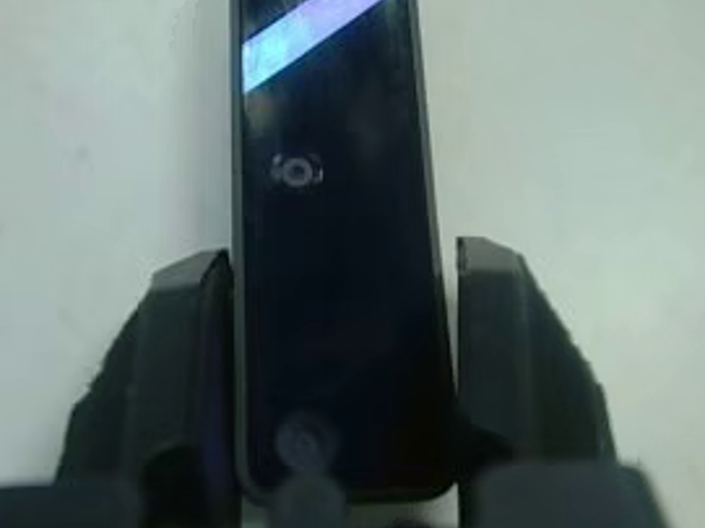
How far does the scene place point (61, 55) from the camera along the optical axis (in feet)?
0.398

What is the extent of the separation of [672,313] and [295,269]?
6.2cm

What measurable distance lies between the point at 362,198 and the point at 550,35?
2.19 inches

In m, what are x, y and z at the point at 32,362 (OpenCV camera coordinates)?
(-0.045, 0.014, 0.106)

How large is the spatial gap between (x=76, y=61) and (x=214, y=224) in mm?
35

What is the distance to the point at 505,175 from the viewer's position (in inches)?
4.91

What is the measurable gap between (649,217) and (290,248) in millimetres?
63

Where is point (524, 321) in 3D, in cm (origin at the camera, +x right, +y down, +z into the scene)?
(2.0, 0.7, 8.8)

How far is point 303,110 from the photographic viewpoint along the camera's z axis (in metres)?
0.104

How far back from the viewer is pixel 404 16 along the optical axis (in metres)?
0.111

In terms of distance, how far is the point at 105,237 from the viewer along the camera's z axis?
0.371 ft

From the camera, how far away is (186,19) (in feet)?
0.413

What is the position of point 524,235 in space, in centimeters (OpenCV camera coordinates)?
(2.7, -0.4, 12.2)

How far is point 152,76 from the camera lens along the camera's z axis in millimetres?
122

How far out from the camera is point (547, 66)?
5.20 inches

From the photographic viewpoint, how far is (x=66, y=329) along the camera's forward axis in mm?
108
